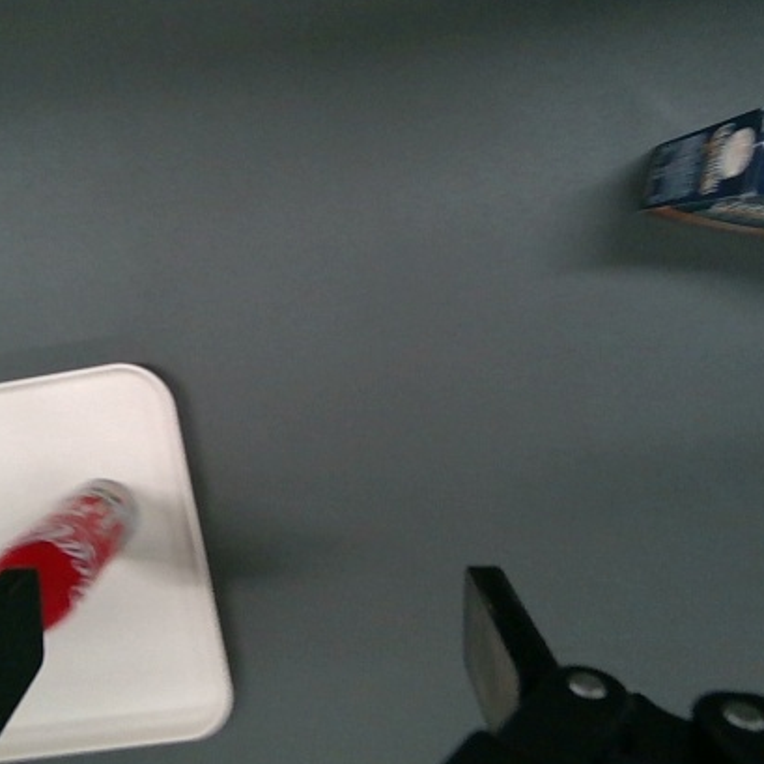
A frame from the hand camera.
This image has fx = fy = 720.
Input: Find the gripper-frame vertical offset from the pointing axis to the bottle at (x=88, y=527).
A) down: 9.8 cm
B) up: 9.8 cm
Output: A)
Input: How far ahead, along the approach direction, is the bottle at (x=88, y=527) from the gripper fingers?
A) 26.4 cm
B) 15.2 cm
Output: A)
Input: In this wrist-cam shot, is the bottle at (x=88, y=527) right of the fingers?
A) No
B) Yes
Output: A)
